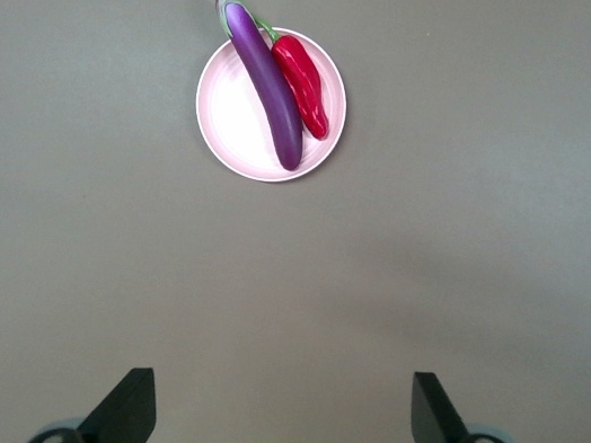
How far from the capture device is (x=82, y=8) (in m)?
0.601

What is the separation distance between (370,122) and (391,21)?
13.5cm

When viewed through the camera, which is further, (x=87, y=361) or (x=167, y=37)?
(x=87, y=361)

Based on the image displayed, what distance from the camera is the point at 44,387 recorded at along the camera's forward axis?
2.225ft

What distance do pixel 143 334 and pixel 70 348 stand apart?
0.116 m

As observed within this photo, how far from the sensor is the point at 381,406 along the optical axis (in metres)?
0.664

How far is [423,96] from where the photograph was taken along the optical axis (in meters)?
0.600

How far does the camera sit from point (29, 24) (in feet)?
1.988

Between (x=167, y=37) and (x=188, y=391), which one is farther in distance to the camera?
(x=188, y=391)

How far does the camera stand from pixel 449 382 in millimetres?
654

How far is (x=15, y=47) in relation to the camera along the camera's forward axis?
2.004 ft

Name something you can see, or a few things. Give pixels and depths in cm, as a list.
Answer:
- pink plate (230, 126): 60.7 cm

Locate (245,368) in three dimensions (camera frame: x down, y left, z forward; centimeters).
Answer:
(22.4, 7.6, 66.3)

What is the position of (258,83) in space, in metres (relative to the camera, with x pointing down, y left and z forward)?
(-0.173, 0.046, 0.556)

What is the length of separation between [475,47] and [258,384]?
1.897 ft

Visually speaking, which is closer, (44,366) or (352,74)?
(352,74)

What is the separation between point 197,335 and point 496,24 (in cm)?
61.1

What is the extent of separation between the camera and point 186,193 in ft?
2.067
